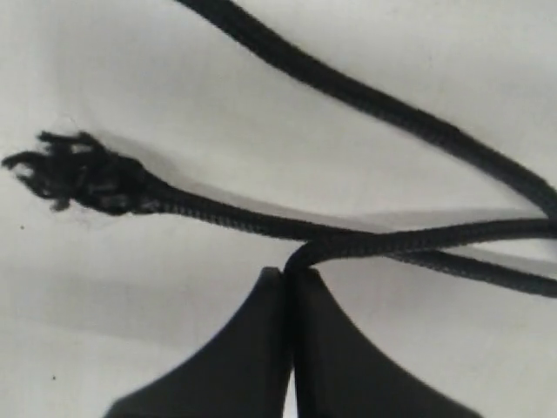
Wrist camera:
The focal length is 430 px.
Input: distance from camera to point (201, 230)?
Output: The distance between the lens and point (201, 230) is 13.4 cm.
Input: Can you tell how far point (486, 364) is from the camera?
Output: The z-distance from the camera to point (486, 364) is 16.2 cm.
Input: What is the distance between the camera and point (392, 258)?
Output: Point (392, 258) lies at roughly 13.9 cm from the camera.
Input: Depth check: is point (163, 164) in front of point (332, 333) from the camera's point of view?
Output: no
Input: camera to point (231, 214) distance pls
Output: From the viewpoint of this photo, point (231, 214) is 13.2 cm away.
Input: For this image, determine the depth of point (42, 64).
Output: Point (42, 64) has a depth from the camera of 11.3 cm.
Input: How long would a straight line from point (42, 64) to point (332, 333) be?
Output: Point (332, 333) lies at a distance from point (42, 64) of about 9.9 cm.
